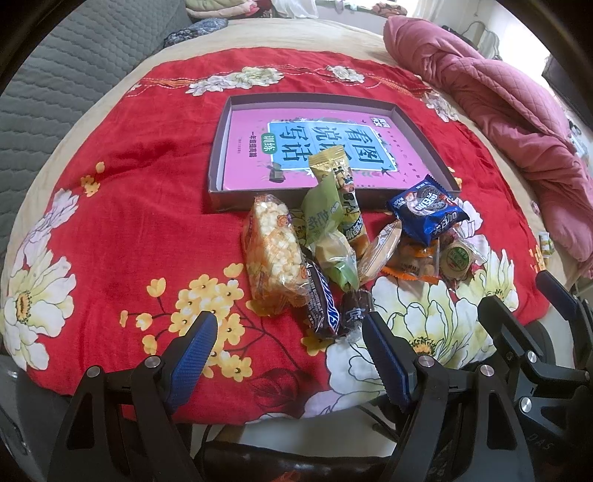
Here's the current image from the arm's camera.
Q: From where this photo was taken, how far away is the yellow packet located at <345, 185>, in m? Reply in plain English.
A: The distance between the lens and the yellow packet located at <345, 185> is 0.181 metres.
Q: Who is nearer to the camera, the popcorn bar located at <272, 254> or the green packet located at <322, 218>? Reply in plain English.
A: In the comparison between the popcorn bar located at <272, 254> and the green packet located at <322, 218>, the closer to the camera is the popcorn bar.
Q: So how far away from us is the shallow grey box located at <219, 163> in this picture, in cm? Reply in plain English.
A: The distance between the lens and the shallow grey box located at <219, 163> is 24.1 centimetres.
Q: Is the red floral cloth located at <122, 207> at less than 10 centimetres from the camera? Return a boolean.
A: false
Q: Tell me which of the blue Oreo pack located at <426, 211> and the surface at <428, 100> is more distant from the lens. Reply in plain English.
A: Between the surface at <428, 100> and the blue Oreo pack located at <426, 211>, the one that lies farther from the camera is the surface at <428, 100>.
